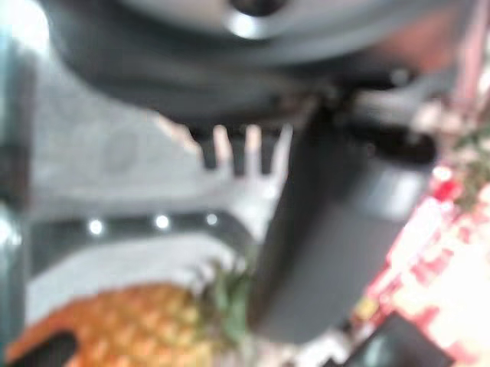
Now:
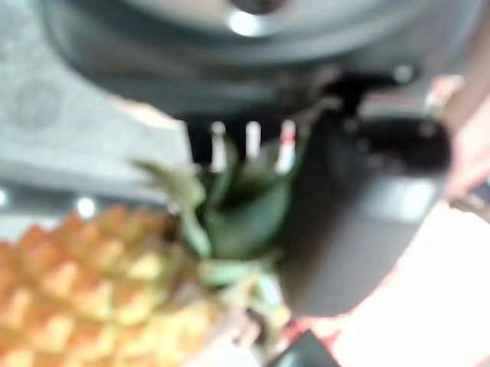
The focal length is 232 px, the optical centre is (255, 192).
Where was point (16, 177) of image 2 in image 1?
[115, 212]
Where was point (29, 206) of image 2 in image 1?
[128, 232]
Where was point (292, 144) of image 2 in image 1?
hidden
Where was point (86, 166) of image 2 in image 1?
[162, 192]
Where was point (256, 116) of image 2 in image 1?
on the gripper
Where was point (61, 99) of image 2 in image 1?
[136, 142]
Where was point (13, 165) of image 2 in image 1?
[111, 203]
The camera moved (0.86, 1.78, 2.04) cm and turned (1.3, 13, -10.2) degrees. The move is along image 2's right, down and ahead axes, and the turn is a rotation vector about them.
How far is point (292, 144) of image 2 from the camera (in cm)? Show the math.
Match in image 1: hidden, so can't triangulate
Depth ≈ 9.2 cm
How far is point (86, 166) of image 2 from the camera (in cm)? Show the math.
Match in image 1: (162, 192)
Lens distortion: small
Without the rotation = (162, 192) rotated by (-1.3, -13, 10.2) degrees = (95, 174)
Disparity in x = 95 − 86 = 9 px, too small to triangulate
Depth ≈ 55.0 cm
